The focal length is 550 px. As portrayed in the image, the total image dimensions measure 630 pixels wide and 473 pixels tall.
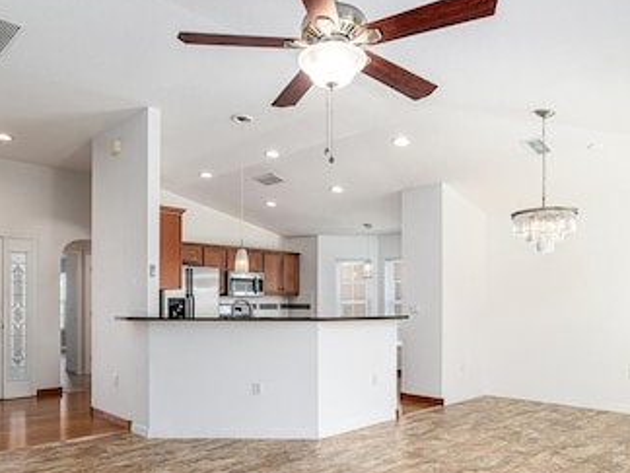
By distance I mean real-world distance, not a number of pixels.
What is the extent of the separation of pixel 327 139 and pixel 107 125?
2.21 meters

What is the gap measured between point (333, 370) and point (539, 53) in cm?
305

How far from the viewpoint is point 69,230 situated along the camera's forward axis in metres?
7.12

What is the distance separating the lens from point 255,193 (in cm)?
815

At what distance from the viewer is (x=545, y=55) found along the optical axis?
3.72m

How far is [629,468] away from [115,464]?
3900 mm

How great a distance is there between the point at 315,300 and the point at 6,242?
5203mm

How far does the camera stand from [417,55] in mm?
3871

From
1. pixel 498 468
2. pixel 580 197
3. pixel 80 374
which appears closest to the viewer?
pixel 498 468

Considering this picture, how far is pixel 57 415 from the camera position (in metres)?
5.52

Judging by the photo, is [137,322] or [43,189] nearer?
[137,322]

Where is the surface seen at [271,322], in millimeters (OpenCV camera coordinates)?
(-401, 781, 4888)

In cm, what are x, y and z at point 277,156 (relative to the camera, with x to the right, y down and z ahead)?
(-46, -91, 663)

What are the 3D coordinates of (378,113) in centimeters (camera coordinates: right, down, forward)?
(56, -109, 524)

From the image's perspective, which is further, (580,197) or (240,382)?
(580,197)

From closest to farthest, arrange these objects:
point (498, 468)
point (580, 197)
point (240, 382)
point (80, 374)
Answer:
point (498, 468), point (240, 382), point (580, 197), point (80, 374)

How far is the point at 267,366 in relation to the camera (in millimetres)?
4918

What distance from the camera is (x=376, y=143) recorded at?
6.04m

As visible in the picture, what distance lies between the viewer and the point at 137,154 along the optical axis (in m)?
5.19

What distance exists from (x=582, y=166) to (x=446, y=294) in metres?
1.99

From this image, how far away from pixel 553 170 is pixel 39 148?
5614 mm

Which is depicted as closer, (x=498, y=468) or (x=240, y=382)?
(x=498, y=468)

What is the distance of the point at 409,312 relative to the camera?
6946mm
